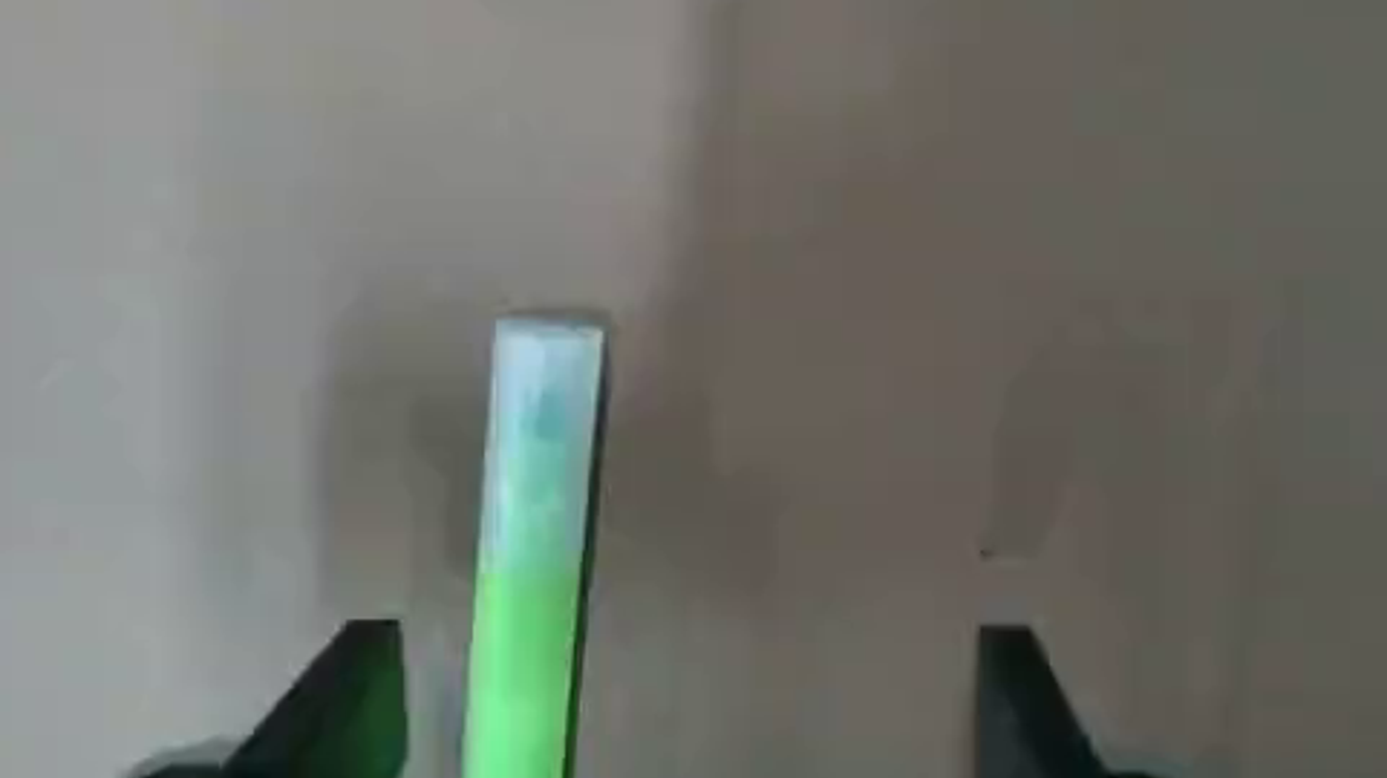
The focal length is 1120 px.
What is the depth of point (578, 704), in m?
0.166
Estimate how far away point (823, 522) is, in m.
0.166
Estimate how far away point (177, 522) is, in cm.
16.9
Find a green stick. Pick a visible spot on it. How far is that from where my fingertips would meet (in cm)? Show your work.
Where the fingertips would meet: pixel (695, 652), depth ≈ 15.6 cm
Green stick: pixel (526, 635), depth ≈ 15.6 cm
Forward = object depth - fingertip depth = 15.6 - 15.6 = 0.0 cm
Right of the fingertips ≈ -2.4 cm
Down from the fingertips ≈ -0.2 cm
Total distance = √(forward² + right² + down²) = √(0.0² + (-2.4)² + (-0.2)²) = 2.4 cm
